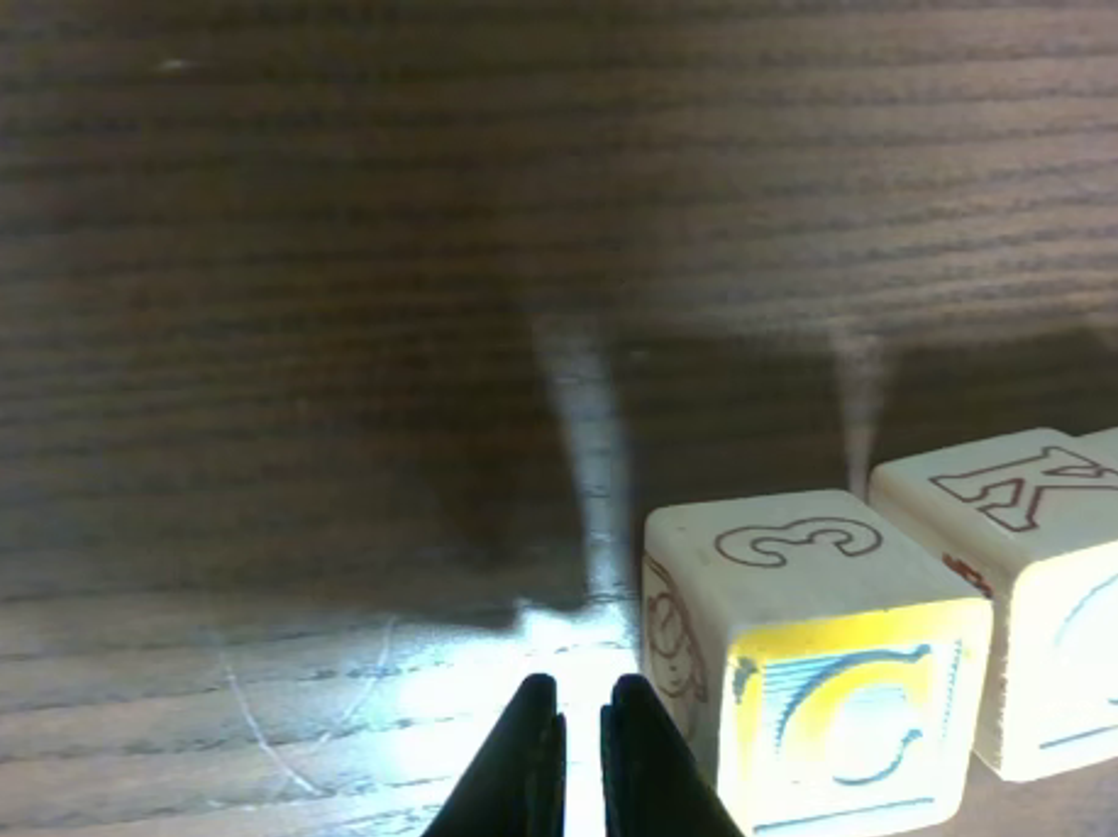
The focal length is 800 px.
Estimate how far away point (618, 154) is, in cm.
9.1
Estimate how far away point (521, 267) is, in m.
0.093
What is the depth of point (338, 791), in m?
0.110
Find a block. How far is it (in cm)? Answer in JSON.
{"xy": [811, 625], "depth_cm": 8.0}
